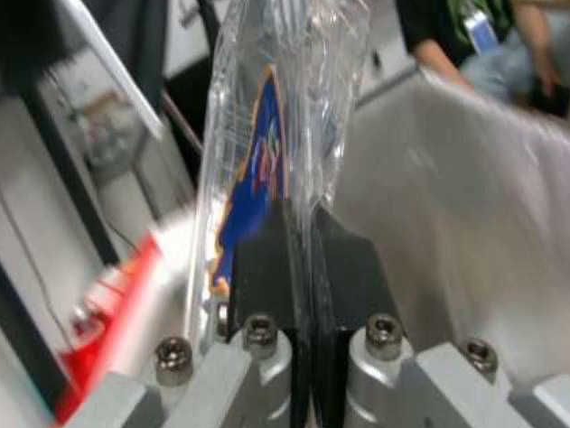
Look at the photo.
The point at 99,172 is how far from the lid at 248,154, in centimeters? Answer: approx. 161.2 centimeters
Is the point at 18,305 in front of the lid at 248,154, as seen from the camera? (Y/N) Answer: N
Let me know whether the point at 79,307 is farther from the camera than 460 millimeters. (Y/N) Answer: Y
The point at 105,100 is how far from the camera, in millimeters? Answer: approx. 2281 millimeters
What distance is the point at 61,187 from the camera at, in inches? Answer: approx. 49.7 inches
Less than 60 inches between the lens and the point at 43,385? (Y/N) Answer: Y
